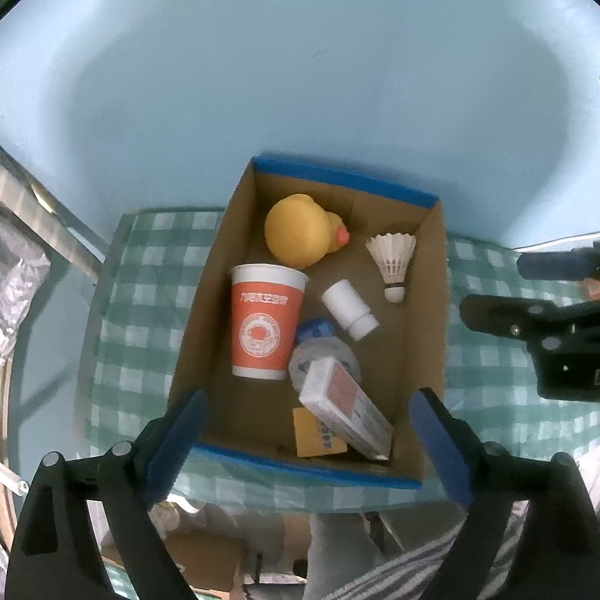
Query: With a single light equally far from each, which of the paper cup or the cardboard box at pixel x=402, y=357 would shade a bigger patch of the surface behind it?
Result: the cardboard box
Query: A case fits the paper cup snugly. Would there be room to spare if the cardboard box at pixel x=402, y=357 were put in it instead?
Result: no
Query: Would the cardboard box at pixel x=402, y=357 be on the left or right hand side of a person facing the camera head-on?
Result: left
